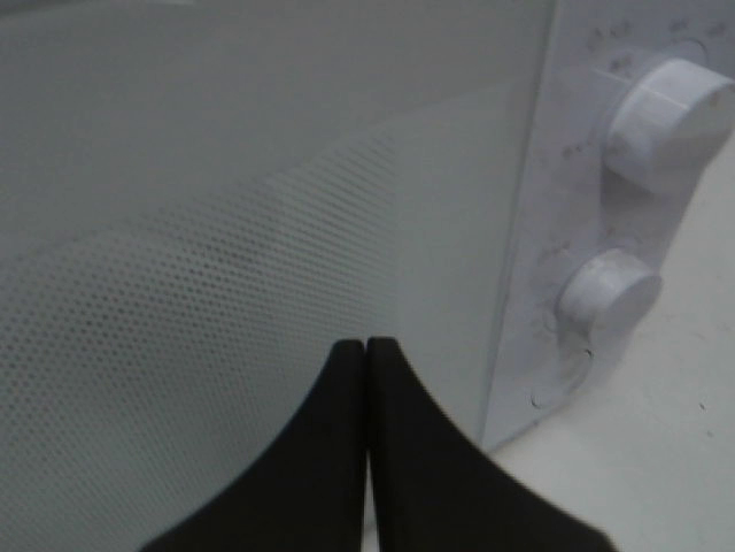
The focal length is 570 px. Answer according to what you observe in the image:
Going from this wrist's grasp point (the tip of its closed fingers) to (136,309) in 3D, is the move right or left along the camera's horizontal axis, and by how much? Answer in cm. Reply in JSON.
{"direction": "left", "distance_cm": 4.8}

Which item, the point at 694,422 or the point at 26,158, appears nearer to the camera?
the point at 26,158

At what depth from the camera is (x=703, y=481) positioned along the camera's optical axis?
0.917 feet

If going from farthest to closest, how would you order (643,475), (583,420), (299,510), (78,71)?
1. (583,420)
2. (643,475)
3. (78,71)
4. (299,510)

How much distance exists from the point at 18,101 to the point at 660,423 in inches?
12.65

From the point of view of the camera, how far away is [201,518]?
63mm

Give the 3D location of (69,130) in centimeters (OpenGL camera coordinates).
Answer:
(-5.0, 2.1, -9.8)

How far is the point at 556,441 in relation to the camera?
0.983ft

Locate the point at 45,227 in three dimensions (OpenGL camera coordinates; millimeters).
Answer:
(-58, 4, -103)

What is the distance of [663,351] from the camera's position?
0.337 meters

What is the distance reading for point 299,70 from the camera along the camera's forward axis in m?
0.115

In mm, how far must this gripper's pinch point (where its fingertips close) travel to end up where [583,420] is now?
229

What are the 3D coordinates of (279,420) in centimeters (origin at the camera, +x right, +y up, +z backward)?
(-2.5, -4.9, -16.3)

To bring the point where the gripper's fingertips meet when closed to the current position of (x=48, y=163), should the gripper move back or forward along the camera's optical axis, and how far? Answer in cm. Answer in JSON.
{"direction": "back", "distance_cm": 2.2}

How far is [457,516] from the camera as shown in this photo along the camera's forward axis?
6.1cm

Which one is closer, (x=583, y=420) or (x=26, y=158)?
(x=26, y=158)

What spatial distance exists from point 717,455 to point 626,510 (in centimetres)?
5.9

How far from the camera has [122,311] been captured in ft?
0.390

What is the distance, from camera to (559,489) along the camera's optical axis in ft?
0.924

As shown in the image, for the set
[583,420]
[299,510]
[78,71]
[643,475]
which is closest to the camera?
[299,510]

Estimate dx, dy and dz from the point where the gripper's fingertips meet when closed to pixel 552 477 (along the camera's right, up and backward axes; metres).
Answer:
(0.094, -0.082, -0.165)

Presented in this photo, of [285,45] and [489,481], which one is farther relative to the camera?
[285,45]

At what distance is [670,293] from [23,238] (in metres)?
0.374

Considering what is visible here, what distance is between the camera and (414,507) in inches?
2.50

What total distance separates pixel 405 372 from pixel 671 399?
0.894ft
